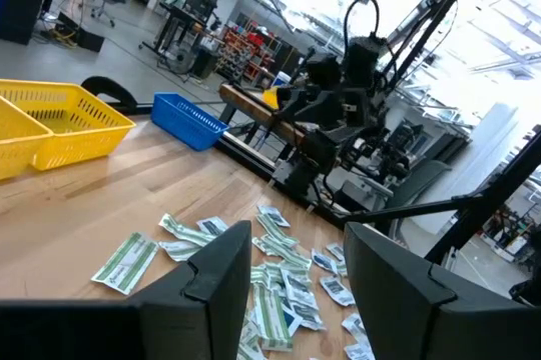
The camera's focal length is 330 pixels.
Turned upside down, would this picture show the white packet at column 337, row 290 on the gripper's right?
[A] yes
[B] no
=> [B] no
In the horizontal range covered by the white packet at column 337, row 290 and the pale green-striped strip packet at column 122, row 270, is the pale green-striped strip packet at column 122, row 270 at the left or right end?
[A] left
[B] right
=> [A] left
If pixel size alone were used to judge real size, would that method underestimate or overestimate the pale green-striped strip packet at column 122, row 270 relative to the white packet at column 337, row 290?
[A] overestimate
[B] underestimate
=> [A] overestimate
